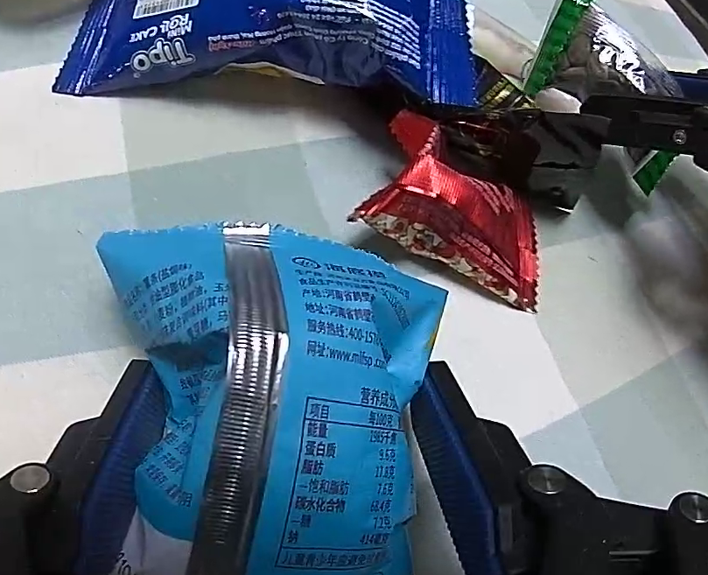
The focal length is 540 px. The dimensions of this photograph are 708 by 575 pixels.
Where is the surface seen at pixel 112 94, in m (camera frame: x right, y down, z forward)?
(-0.090, -0.072, 0.180)

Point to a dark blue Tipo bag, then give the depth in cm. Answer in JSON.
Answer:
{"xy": [268, 24], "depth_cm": 16.3}

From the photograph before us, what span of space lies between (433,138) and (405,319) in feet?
0.25

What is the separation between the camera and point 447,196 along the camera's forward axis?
167mm

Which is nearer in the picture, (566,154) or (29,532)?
(29,532)

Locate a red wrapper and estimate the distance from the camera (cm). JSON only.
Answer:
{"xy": [452, 209], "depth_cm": 16.9}

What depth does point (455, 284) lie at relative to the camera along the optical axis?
0.602ft

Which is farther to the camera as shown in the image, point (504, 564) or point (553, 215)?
point (553, 215)

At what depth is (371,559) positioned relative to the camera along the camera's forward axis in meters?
0.10

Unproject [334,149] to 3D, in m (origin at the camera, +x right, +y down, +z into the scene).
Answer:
(-0.007, -0.051, 0.196)

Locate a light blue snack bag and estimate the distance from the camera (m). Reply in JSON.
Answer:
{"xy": [277, 420], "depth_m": 0.092}

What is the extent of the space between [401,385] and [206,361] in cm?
4.0

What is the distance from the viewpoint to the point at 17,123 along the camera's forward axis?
0.533 ft

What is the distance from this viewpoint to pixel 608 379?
0.18 m

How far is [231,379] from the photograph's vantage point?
0.305 ft

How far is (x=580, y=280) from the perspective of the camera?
7.95 inches

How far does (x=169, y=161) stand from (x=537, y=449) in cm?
15.6

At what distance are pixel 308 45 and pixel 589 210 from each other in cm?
14.0

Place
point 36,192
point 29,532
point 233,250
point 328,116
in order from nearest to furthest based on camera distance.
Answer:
point 29,532 → point 233,250 → point 36,192 → point 328,116

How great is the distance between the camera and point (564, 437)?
0.17 metres
